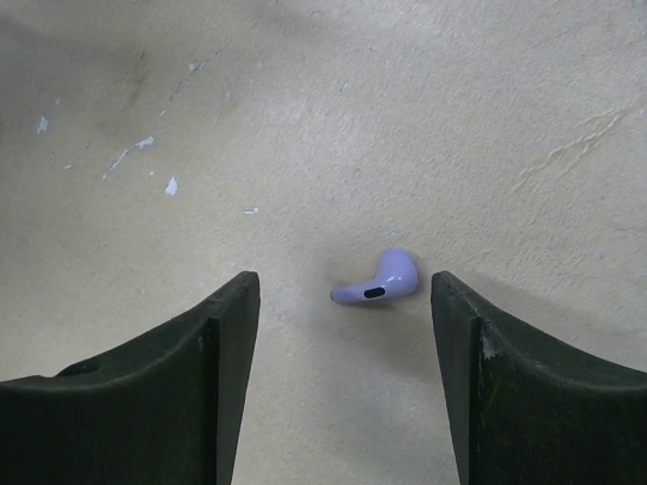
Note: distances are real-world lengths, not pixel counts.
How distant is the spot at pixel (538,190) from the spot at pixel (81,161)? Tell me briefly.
approx 18.6 centimeters

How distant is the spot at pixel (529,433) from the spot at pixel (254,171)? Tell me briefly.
approx 13.9 centimeters

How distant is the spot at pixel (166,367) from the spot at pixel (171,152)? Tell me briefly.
approx 13.3 centimeters

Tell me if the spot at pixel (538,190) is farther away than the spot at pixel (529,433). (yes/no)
yes

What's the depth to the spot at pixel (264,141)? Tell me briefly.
18.0 centimeters.

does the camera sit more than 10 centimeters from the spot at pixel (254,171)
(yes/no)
yes

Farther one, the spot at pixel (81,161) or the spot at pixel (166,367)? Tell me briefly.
The more distant is the spot at pixel (81,161).

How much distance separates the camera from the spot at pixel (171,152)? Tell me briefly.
It's about 19.3 centimeters away.

